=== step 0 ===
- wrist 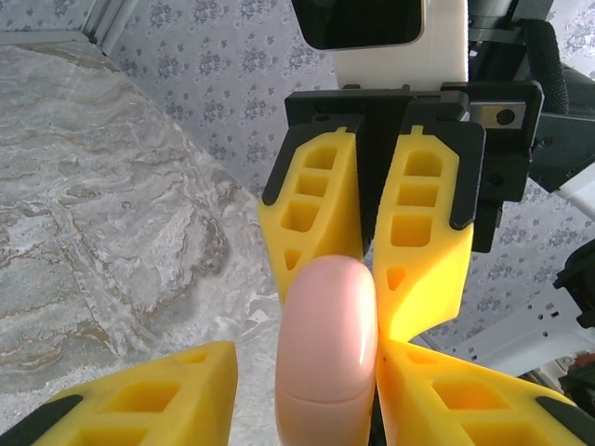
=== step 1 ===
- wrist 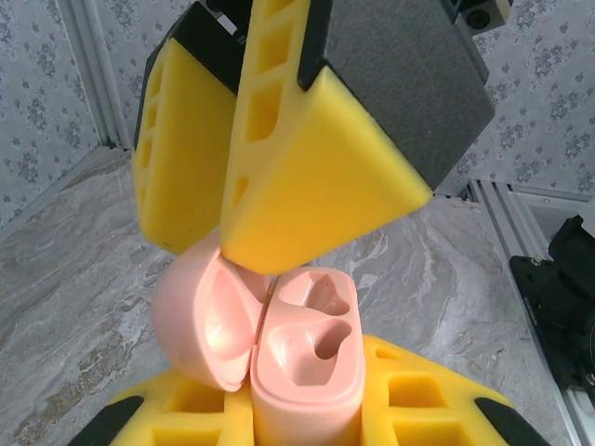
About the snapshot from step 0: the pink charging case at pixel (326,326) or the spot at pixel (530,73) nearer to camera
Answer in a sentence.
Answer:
Measured from the camera, the closer of the pink charging case at pixel (326,326) and the spot at pixel (530,73) is the pink charging case at pixel (326,326).
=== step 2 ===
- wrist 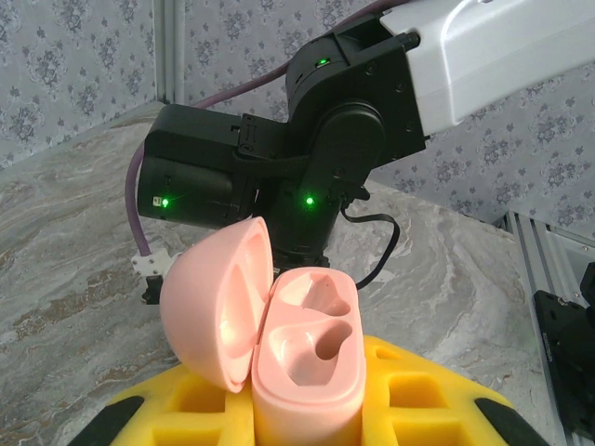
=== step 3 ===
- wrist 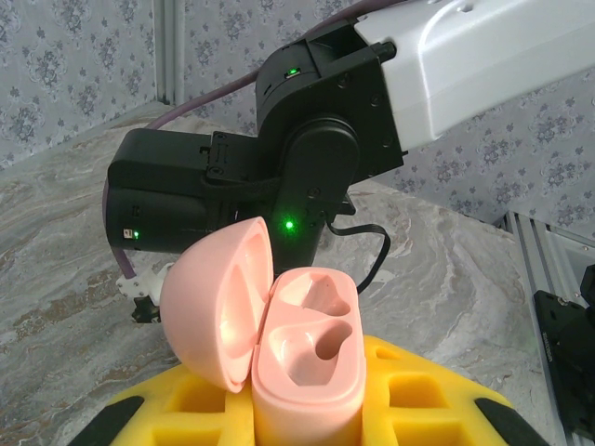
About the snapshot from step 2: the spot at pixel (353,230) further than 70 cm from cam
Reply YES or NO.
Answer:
NO
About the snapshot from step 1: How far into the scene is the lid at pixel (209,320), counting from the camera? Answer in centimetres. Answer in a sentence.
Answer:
The lid at pixel (209,320) is at a depth of 6.2 cm.
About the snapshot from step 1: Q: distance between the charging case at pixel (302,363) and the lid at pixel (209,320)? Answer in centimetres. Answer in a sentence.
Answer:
The lid at pixel (209,320) lies at a distance from the charging case at pixel (302,363) of about 2.0 cm.
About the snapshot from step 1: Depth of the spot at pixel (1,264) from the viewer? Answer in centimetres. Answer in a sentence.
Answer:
The spot at pixel (1,264) lies at roughly 46.4 cm from the camera.
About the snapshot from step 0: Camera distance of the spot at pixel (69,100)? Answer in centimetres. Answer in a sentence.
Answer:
From where the picture was taken, the spot at pixel (69,100) is about 51.0 cm away.
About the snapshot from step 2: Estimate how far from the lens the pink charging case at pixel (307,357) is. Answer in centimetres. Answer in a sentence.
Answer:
The pink charging case at pixel (307,357) has a depth from the camera of 7.1 cm.
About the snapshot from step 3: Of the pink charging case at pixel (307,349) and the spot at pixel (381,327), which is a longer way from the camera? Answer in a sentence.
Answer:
Of the pink charging case at pixel (307,349) and the spot at pixel (381,327), the camera is farther from the spot at pixel (381,327).
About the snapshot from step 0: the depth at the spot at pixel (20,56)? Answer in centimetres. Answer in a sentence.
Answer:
By my estimate, the spot at pixel (20,56) is 49.3 cm from the camera.
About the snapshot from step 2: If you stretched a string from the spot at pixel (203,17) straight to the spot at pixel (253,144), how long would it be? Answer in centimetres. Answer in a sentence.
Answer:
A straight line from the spot at pixel (203,17) to the spot at pixel (253,144) would be 60.4 cm long.
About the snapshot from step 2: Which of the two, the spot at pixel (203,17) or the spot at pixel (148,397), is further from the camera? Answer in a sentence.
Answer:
When the spot at pixel (203,17) and the spot at pixel (148,397) are compared by camera distance, the farther is the spot at pixel (203,17).
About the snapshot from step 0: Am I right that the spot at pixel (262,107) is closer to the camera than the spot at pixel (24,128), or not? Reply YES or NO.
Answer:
NO
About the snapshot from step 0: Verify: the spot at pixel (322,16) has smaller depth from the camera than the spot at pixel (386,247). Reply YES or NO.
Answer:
NO
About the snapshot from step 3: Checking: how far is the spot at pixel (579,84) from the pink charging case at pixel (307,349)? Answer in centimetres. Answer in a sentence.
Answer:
A string stretched from the spot at pixel (579,84) to the pink charging case at pixel (307,349) would measure 67.9 cm.
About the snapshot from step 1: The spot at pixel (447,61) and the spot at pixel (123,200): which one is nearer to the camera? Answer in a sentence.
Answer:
Of the two, the spot at pixel (447,61) and the spot at pixel (123,200), the one nearest the camera is the spot at pixel (447,61).
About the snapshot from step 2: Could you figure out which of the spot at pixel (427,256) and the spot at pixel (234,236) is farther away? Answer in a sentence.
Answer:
Between the spot at pixel (427,256) and the spot at pixel (234,236), the greater distance from the camera belongs to the spot at pixel (427,256).
